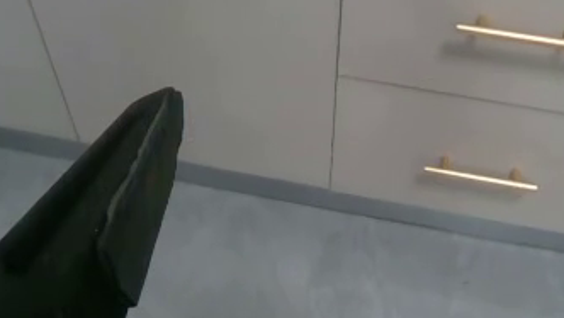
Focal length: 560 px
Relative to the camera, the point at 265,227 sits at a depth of 885 mm.
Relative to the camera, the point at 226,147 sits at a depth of 806 mm.
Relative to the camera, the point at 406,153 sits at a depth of 722 mm.
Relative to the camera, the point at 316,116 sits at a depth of 717 mm.
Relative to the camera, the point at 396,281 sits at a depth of 823 mm.
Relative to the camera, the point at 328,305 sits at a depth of 798 mm.
